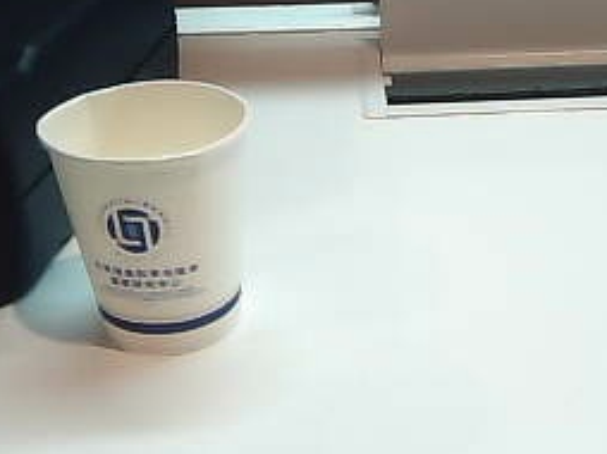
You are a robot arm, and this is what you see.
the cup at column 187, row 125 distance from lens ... 42 cm.
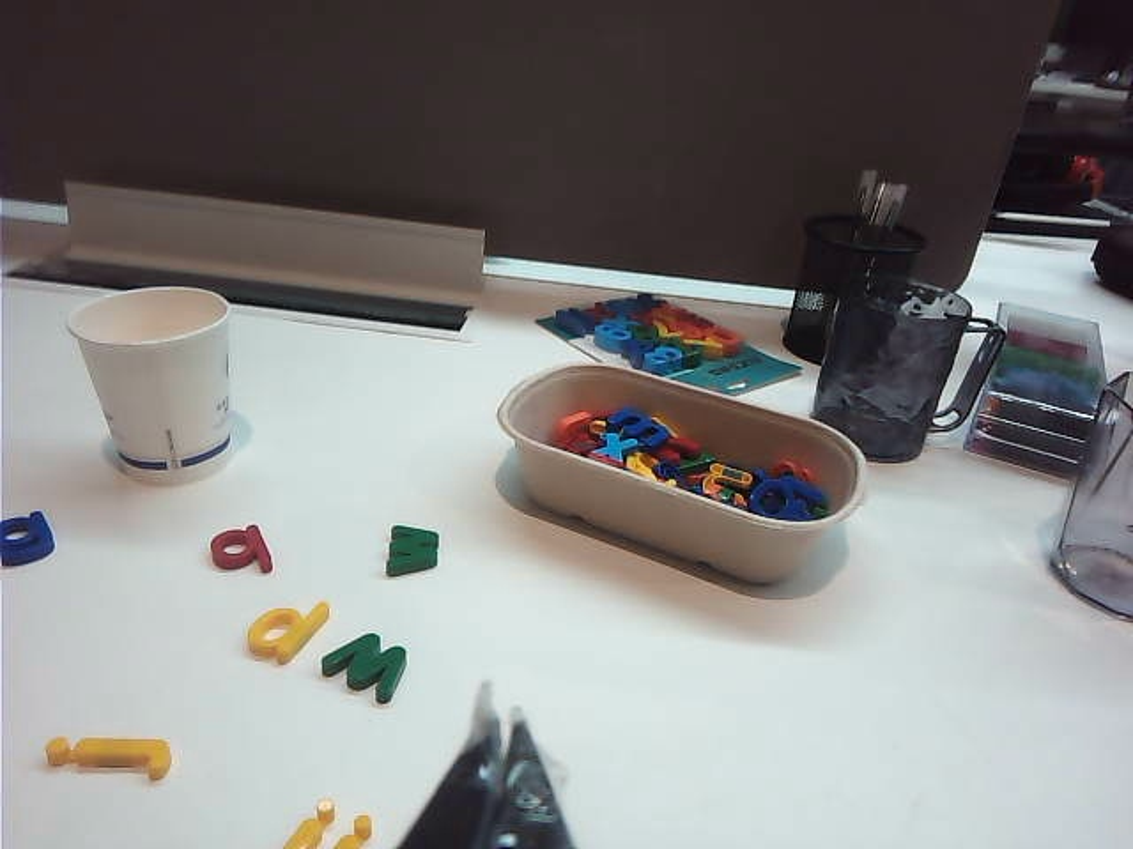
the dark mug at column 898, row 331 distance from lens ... 47 cm.
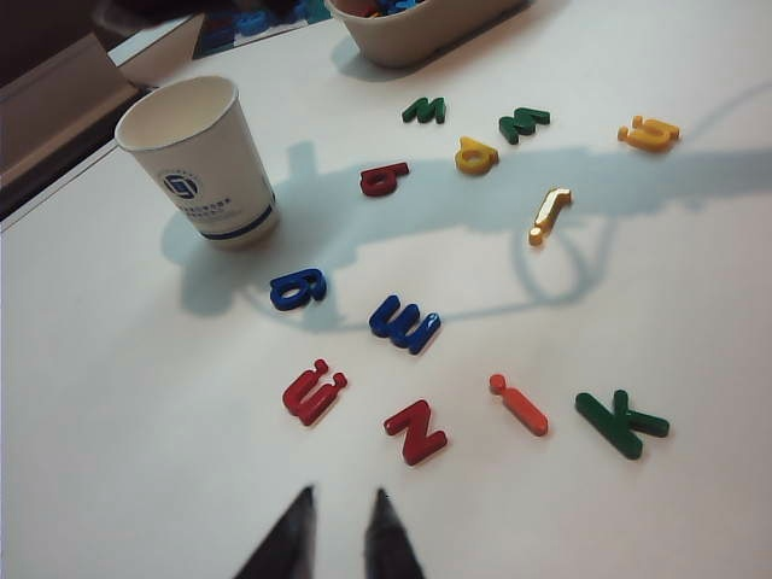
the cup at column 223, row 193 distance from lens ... 32 cm.
